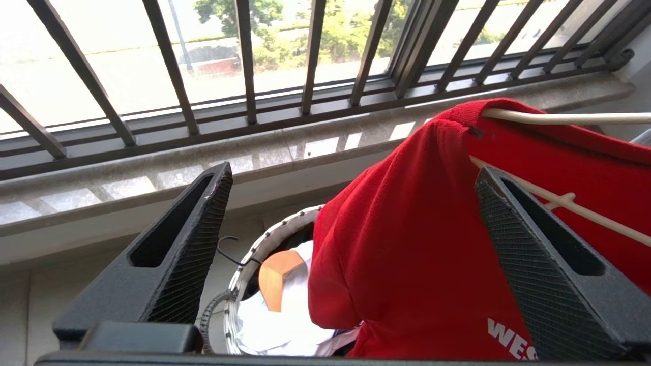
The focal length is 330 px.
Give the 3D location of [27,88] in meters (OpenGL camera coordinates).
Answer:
(-0.519, 0.167, -0.569)

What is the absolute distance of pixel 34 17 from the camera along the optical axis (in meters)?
0.48

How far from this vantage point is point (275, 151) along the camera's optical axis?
786 mm

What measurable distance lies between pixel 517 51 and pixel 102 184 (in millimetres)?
1115

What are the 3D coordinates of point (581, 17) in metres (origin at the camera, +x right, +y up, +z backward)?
(0.678, 0.447, -0.878)

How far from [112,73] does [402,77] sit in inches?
24.55

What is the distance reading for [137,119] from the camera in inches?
27.03

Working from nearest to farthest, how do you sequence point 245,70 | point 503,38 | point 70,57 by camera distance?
point 70,57, point 245,70, point 503,38

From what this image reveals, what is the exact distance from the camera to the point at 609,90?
1105 mm

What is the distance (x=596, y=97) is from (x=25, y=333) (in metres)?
1.75

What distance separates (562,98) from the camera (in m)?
1.04

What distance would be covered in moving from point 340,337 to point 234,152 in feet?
1.50

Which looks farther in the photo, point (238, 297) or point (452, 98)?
point (452, 98)

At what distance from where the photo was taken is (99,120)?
663mm

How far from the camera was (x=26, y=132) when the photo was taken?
2.033ft

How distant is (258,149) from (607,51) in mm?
1166

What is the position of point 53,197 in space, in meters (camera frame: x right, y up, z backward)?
(-0.540, -0.025, -0.645)

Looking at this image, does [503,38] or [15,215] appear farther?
[503,38]

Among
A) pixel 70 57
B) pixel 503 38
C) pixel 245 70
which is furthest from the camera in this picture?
pixel 503 38

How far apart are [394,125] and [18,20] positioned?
75.4 cm

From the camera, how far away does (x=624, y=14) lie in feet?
3.15

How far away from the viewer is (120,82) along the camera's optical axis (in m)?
0.62

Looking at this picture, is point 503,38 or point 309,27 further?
point 503,38
